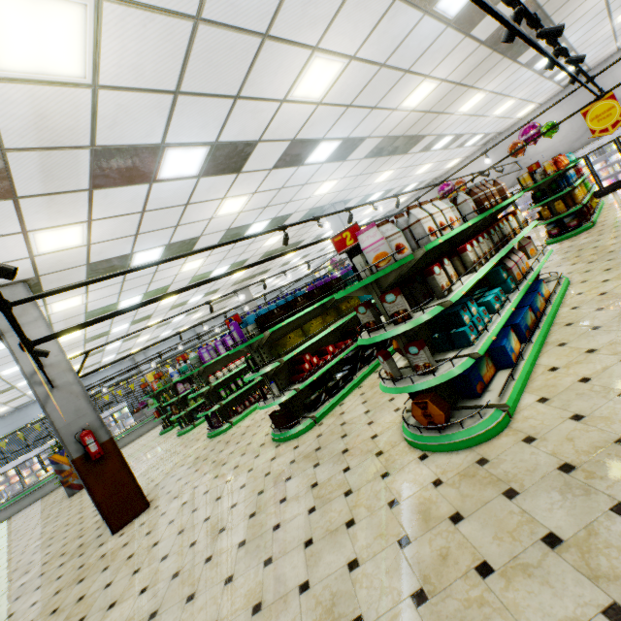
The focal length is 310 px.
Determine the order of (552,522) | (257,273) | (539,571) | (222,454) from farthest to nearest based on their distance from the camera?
(257,273)
(222,454)
(552,522)
(539,571)

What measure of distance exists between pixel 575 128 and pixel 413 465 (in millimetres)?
18229

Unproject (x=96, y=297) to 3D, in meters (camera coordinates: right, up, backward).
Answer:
(-5.95, 0.36, -8.63)

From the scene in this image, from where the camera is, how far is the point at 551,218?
960 cm

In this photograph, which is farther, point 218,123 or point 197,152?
point 197,152

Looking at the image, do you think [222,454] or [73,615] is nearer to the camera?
[73,615]

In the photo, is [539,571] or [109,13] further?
[109,13]

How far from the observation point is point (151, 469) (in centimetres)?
900

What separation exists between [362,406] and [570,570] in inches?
146

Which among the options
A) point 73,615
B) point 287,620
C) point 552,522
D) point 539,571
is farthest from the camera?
point 73,615

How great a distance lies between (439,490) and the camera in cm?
271

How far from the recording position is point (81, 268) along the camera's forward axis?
664cm

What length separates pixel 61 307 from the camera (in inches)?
316

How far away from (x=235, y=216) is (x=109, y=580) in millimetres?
7439

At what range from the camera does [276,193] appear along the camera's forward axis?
27.0 ft

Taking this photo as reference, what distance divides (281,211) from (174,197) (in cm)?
434

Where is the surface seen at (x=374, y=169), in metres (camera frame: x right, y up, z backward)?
(2.17, 4.83, -10.62)

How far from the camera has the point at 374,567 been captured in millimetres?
2334

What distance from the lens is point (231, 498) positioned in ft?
15.2

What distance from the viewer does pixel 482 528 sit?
2182mm

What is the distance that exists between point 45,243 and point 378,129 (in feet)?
24.6

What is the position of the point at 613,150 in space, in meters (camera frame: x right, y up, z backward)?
(13.02, 6.85, -13.33)

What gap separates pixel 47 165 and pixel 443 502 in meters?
5.62
